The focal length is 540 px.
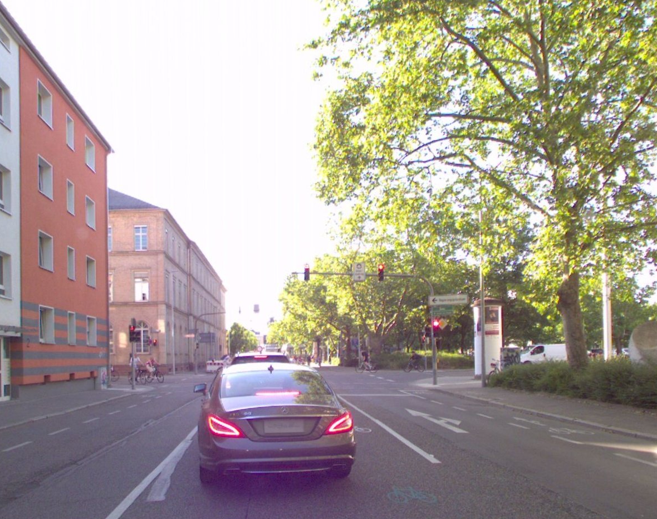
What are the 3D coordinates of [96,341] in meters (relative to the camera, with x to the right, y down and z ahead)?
(-11.21, 3.79, 24.51)

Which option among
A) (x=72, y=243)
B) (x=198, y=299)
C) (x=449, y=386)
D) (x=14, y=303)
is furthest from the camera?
(x=198, y=299)

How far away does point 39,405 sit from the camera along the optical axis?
15.9m

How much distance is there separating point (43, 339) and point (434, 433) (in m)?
15.8

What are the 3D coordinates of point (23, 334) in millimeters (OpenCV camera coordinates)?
(-10416, 2447, 17125)

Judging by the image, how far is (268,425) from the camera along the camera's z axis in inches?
220

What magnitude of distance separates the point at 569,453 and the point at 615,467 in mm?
1102

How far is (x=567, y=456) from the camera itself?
26.7 ft

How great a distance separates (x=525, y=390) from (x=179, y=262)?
129 feet

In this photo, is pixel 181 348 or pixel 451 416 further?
pixel 181 348

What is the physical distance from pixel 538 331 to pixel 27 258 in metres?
49.1

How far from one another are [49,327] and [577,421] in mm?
17898

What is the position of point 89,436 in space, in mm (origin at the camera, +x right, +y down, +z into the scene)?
(-4866, 3482, 10038)

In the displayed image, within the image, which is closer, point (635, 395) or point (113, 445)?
point (113, 445)

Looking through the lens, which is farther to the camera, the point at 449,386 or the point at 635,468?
the point at 449,386

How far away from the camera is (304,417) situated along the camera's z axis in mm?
5619

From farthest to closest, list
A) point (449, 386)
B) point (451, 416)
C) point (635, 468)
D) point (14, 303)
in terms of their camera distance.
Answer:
point (449, 386)
point (14, 303)
point (451, 416)
point (635, 468)

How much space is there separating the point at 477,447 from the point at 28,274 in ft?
52.5

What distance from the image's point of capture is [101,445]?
29.4ft

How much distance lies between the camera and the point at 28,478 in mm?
6463

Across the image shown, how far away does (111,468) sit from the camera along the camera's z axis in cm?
697

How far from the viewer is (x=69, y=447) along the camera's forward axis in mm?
8850

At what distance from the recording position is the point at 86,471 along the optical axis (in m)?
6.76
